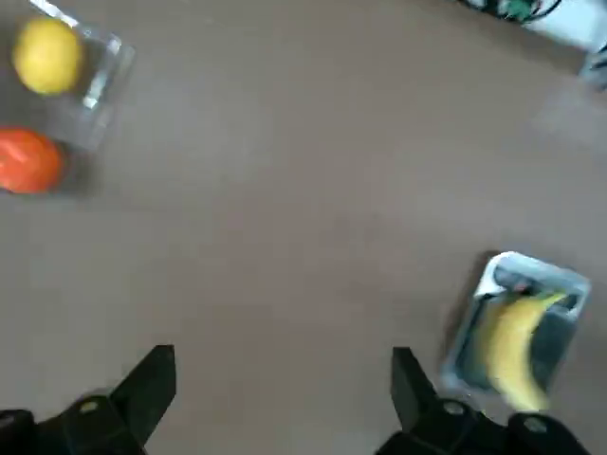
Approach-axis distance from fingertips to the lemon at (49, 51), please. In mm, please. 270 millimetres more.
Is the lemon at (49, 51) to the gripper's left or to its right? Left, that's it.
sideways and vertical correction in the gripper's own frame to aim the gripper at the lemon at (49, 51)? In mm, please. You'd move 277 millimetres left and 217 millimetres up.
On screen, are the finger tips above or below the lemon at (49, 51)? In the photo, the finger tips are below the lemon at (49, 51).
